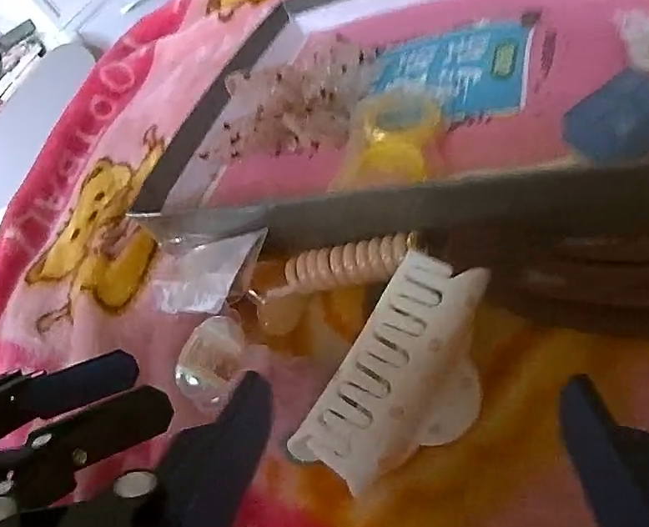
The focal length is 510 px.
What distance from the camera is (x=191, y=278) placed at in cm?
24.6

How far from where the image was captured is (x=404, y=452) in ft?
0.483

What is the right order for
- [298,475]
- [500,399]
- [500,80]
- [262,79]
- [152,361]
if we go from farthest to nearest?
[262,79] > [152,361] > [500,80] > [298,475] > [500,399]

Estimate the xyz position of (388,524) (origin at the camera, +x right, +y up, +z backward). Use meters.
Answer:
(0.017, -0.083, -0.147)

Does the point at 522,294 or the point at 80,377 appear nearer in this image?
the point at 522,294

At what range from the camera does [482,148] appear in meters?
0.216

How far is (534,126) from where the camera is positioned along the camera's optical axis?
8.16 inches

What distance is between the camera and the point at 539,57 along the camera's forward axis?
0.229 metres

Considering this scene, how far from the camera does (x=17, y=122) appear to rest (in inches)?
41.95

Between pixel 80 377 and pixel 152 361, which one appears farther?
pixel 152 361

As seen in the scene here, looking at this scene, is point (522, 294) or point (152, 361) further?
point (152, 361)

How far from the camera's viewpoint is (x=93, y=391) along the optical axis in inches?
8.40

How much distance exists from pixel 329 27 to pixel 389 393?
33.5cm

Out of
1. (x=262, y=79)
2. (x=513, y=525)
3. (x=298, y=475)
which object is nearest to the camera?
(x=513, y=525)

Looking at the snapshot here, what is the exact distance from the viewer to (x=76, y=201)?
474 mm

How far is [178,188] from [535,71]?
0.218m

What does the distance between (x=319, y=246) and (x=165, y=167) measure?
0.141m

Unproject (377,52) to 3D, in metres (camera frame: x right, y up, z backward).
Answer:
(0.031, 0.139, -0.317)

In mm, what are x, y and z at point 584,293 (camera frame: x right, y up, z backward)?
(81, -10, -146)

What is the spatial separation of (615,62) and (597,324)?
140mm

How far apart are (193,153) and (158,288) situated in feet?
0.297

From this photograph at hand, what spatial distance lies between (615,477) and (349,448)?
7.6 centimetres

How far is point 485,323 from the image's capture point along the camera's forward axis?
168mm
